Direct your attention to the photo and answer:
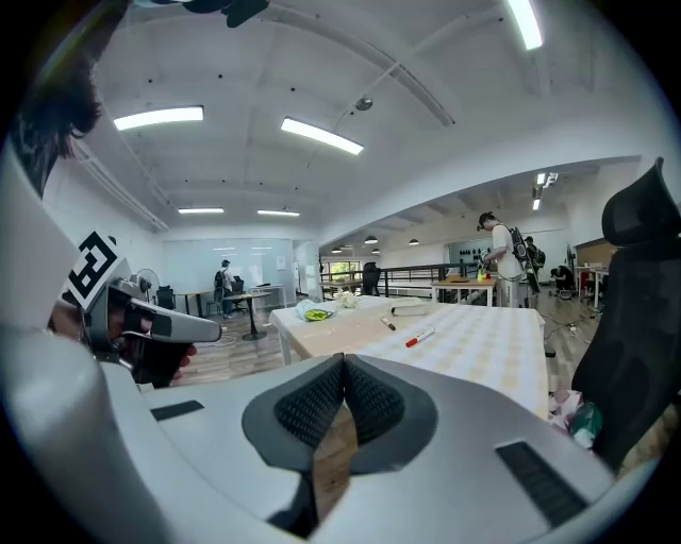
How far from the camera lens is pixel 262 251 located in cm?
516.3

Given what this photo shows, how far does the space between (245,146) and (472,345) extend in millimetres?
4700

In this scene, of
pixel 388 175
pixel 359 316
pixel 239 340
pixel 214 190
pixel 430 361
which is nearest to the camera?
pixel 430 361

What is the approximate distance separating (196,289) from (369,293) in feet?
16.245

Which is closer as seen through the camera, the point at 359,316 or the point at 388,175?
the point at 359,316

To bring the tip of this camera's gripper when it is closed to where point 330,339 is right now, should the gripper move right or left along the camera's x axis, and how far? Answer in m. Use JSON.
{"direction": "left", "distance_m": 0.038}

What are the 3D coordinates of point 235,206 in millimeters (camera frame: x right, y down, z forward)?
(-3603, -2316, 4541)

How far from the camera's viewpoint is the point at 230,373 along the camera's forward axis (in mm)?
1484

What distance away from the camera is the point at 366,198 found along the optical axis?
4.077 metres

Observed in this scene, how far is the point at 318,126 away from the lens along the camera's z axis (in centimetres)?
175.7

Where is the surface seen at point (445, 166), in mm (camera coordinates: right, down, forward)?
(1862, -2010, 2314)

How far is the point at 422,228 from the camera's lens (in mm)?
5281

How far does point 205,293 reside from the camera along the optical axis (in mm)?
3940

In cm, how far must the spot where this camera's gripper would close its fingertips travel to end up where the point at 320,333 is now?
52.4

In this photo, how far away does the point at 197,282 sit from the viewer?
12.575 ft

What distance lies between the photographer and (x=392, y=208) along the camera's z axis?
11.471 ft

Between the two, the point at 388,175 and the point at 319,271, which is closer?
the point at 388,175

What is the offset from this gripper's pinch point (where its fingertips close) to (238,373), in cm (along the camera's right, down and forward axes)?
(-122.2, 109.7, 141.2)

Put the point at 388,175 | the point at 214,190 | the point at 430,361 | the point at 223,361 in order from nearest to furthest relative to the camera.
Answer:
1. the point at 430,361
2. the point at 223,361
3. the point at 388,175
4. the point at 214,190

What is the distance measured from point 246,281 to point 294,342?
5.200m

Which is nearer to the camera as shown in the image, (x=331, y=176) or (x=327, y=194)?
(x=331, y=176)

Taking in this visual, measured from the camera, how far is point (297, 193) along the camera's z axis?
5.038m

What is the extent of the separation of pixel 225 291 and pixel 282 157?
4.020 meters

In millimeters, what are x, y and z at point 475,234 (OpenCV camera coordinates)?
(4106, -1300, 4117)

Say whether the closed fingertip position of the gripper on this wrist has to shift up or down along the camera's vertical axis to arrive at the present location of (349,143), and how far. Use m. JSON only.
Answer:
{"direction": "up", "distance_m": 2.127}

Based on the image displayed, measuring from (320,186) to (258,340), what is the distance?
4.625 m

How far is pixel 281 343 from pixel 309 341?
683 millimetres
